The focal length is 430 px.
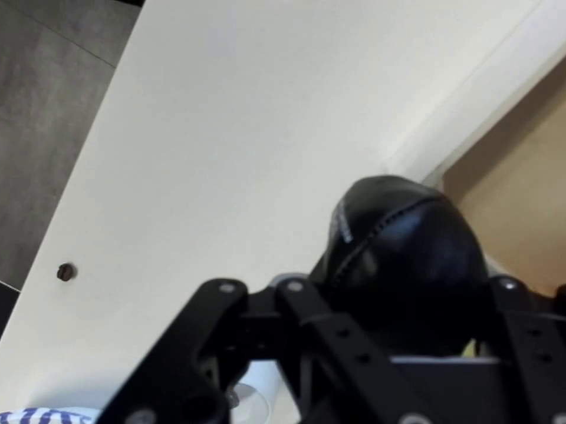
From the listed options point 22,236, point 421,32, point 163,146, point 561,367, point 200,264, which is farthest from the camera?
point 22,236

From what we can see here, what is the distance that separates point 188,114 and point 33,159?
122.7 cm

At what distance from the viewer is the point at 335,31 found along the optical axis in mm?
207

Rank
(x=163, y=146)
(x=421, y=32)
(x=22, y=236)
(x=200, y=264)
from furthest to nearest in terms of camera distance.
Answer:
(x=22, y=236) → (x=200, y=264) → (x=163, y=146) → (x=421, y=32)

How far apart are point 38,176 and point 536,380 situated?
1420 millimetres

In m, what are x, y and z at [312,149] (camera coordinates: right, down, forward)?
(0.016, -0.033, 0.227)

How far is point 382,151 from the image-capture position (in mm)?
224

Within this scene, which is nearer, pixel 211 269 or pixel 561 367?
pixel 561 367

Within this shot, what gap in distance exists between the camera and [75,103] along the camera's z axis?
46.89 inches

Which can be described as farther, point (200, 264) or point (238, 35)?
point (200, 264)

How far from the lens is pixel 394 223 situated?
0.12 metres

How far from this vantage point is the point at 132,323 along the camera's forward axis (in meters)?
0.27

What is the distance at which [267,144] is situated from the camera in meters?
0.23

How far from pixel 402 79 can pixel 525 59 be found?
57 millimetres

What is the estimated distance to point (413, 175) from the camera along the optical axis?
21.8 centimetres

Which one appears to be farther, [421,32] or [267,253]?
[267,253]

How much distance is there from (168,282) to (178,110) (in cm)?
10.2

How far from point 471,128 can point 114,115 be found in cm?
17.7

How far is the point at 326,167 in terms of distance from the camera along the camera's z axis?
0.23 m

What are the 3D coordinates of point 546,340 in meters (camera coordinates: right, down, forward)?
(0.056, 0.027, 0.089)

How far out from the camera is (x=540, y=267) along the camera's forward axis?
9.37 inches

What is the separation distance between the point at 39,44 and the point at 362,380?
1327mm

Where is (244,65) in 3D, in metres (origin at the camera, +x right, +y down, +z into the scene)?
(-0.019, -0.073, 0.217)
